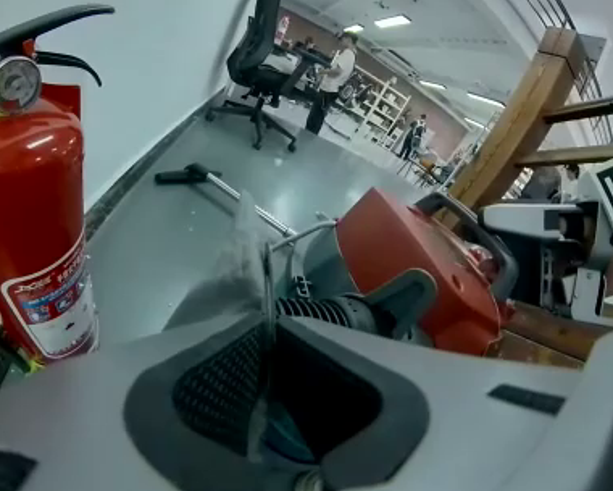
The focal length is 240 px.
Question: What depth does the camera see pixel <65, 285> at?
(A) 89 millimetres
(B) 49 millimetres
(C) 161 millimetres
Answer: (C)

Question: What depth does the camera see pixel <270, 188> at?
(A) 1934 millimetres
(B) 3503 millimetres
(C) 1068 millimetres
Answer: (C)

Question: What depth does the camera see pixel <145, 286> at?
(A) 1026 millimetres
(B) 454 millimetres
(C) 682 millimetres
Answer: (B)

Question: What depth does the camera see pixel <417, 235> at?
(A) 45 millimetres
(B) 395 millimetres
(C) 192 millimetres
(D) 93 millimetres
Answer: (C)

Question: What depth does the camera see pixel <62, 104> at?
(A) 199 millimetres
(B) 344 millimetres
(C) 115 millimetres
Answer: (C)

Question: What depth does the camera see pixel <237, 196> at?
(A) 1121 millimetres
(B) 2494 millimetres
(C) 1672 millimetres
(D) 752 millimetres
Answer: (D)

